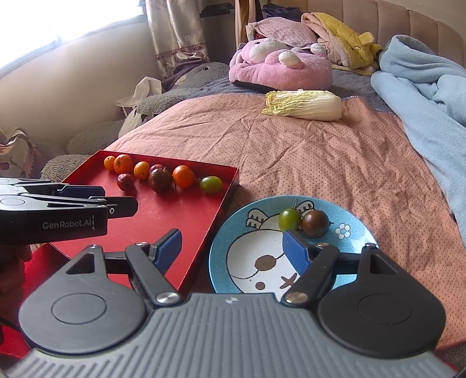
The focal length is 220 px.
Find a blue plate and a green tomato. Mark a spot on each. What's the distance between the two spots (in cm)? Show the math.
Blue plate: at (248, 260), depth: about 25.2 cm
Green tomato: at (290, 217), depth: about 27.4 cm
Gap in the image plane: about 7.5 cm
Depth gap = 27.4 - 25.2 = 2.2 cm
Straight-line distance = sqrt(gap in the image plane^2 + depth gap^2) = sqrt(7.5^2 + 2.2^2) = 7.8 cm
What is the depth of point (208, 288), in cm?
22.2
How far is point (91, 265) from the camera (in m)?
0.072
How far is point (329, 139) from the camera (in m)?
0.434
